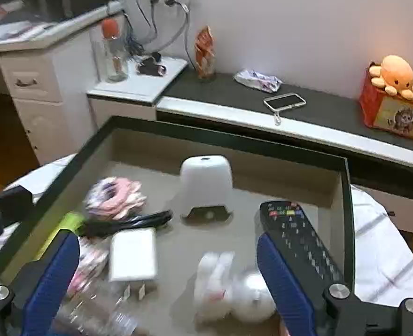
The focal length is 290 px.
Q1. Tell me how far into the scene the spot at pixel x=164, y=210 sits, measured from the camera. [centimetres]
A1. Close to 30.2 centimetres.

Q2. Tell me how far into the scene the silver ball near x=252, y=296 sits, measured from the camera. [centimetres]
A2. Close to 19.3 centimetres.

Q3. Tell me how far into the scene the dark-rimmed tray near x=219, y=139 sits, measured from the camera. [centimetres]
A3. Close to 31.8 centimetres.

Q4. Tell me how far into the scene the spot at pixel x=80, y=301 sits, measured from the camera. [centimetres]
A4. Close to 21.4 centimetres.

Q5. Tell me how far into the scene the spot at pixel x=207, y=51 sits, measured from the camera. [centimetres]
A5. Close to 111.8 centimetres.

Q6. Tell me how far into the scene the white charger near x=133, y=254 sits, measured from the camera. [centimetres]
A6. Close to 23.6 centimetres.

